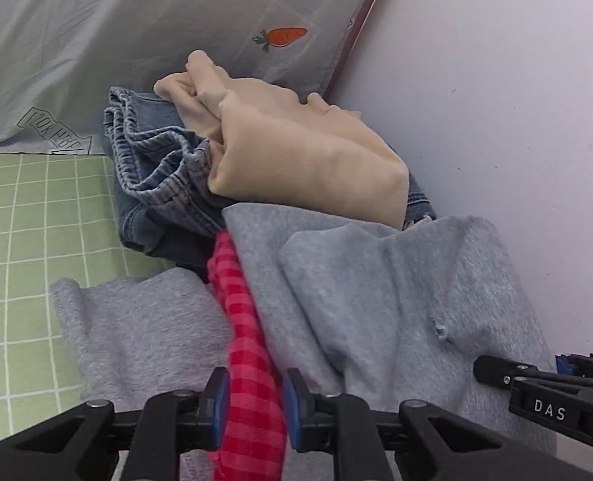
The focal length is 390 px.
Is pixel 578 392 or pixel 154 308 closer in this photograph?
pixel 578 392

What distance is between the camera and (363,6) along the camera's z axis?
487 millimetres

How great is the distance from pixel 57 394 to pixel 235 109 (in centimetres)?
23.8

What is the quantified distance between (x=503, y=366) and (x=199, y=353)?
183 mm

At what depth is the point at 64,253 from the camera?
31.9 centimetres

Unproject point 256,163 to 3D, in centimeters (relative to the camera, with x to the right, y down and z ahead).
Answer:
(-2.7, -5.3, 26.2)

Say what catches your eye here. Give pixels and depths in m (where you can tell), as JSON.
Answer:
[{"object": "folded beige garment", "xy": [310, 152], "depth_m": 0.288}, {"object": "red checked cloth", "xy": [247, 339], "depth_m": 0.198}, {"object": "white wall", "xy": [518, 115], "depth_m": 0.342}, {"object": "grey carrot-print sheet", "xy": [101, 11], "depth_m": 0.355}, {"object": "grey sweatshirt", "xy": [388, 282]}]

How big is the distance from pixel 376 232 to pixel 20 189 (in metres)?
0.390

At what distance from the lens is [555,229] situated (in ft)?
1.037

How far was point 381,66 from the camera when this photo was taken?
0.502 m

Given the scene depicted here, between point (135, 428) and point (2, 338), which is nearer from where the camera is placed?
point (135, 428)

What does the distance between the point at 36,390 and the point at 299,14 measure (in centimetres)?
50.9

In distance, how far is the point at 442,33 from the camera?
0.408 m

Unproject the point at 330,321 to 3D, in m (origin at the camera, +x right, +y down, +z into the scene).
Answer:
(0.018, 0.042, 0.200)

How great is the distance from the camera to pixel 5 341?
0.754 ft

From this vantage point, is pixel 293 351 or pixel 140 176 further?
pixel 140 176

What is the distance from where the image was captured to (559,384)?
155 mm

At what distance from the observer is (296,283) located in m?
0.220
